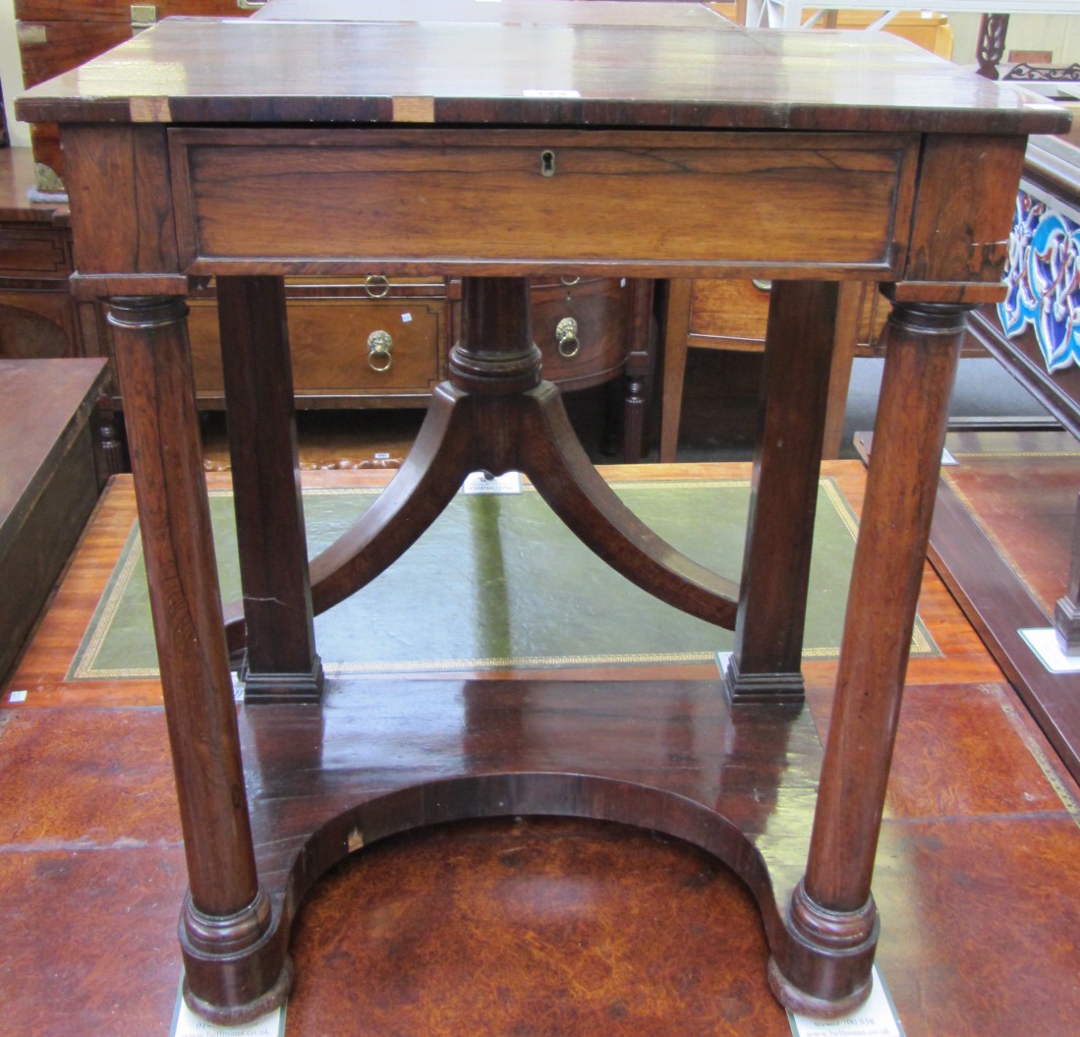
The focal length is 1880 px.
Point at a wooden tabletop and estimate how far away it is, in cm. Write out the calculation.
Pixel: (531, 80)
Opposite edges: (17, 102), (1067, 118)
Size in pixels = √((1067 − 17)² + (118 − 102)²) = 1050 px
Real size ≈ 67.5 cm
Depth = focal length × real size ÷ size in pixels = 1880 × 67.5 ÷ 1050 = 120.9 cm
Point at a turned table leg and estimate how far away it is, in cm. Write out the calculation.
Pixel: (195, 664)
Opposite edges: (145, 303), (243, 1015)
Size in pixels = √((243 − 145)² + (1015 − 303)²) = 719 px
Real size ≈ 49.3 cm
Depth = focal length × real size ÷ size in pixels = 1880 × 49.3 ÷ 719 = 128.9 cm
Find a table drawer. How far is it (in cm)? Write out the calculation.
Pixel: (541, 194)
Opposite edges: (179, 199), (908, 199)
Size in pixels = 908 − 179 = 729 px
Real size ≈ 45.3 cm
Depth = focal length × real size ÷ size in pixels = 1880 × 45.3 ÷ 729 = 116.8 cm
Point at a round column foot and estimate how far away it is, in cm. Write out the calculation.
Pixel: (824, 957)
Opposite edges: (806, 1014), (839, 910)
Size in pixels = √((839 − 806)² + (1014 − 910)²) = 109 px
Real size ≈ 8.1 cm
Depth = focal length × real size ÷ size in pixels = 1880 × 8.1 ÷ 109 = 139.7 cm
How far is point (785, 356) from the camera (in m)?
1.536
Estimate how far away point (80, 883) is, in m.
1.524
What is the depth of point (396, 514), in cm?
171.8
